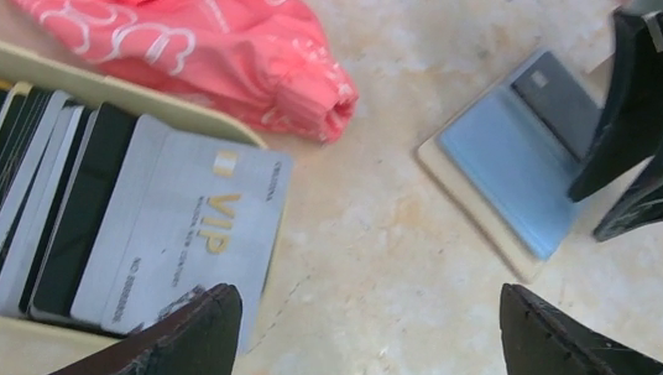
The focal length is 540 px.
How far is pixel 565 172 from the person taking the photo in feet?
1.10

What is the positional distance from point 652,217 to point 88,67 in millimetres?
300

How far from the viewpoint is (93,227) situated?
0.20 m

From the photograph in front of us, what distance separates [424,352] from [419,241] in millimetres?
60

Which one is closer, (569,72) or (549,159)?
(549,159)

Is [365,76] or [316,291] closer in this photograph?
[316,291]

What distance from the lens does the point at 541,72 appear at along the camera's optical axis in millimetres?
357

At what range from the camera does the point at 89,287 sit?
7.71 inches

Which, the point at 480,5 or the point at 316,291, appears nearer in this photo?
the point at 316,291

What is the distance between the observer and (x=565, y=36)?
1.308 feet

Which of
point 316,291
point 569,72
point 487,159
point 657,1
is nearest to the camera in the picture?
point 657,1

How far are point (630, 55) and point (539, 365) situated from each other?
20.7cm

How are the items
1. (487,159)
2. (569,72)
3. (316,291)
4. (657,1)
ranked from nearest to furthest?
1. (657,1)
2. (316,291)
3. (487,159)
4. (569,72)

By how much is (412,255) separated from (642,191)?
124mm

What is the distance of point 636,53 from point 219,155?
20.2cm

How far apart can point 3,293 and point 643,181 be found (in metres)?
0.29

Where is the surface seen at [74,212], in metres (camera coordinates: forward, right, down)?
(0.203, -0.094, 0.010)

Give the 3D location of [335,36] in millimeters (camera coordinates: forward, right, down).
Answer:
(324, 3, -89)

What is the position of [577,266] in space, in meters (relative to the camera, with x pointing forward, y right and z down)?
(0.323, 0.155, 0.050)

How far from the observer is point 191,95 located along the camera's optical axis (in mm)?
244

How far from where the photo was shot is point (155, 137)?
225 mm

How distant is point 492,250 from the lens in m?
0.31

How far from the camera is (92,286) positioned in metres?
0.20
